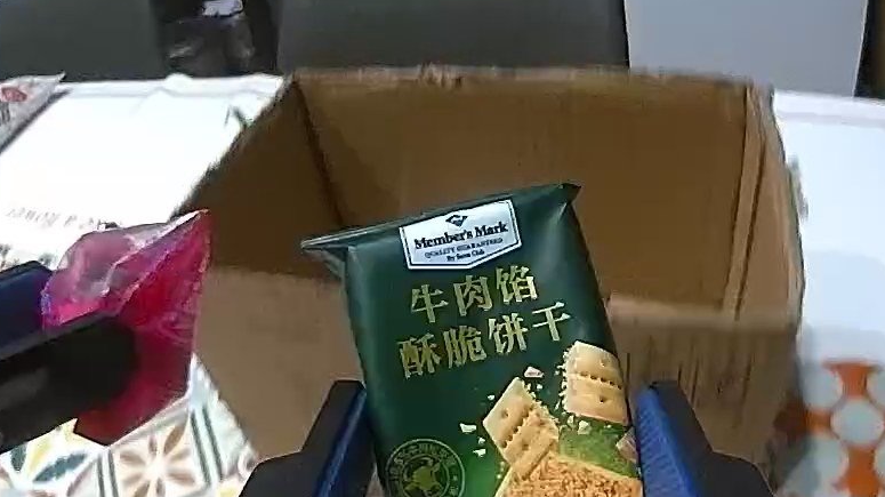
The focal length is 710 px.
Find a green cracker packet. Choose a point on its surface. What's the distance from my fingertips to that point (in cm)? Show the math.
Where the fingertips would meet: at (510, 402), depth ≈ 12.9 cm
Green cracker packet: at (497, 398), depth ≈ 11.1 cm
Forward = object depth - fingertip depth = 11.1 - 12.9 = -1.8 cm
Right of the fingertips ≈ -0.2 cm
Down from the fingertips ≈ -0.6 cm
Straight-line distance = √(forward² + right² + down²) = √((-1.8)² + (-0.2)² + (-0.6)²) = 1.9 cm
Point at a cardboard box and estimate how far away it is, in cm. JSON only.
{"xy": [675, 160], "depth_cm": 32.9}
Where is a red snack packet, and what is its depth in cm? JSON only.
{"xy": [142, 274], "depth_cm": 13.4}
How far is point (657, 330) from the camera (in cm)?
19.8
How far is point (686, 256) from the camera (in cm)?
36.3
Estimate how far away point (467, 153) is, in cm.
35.4
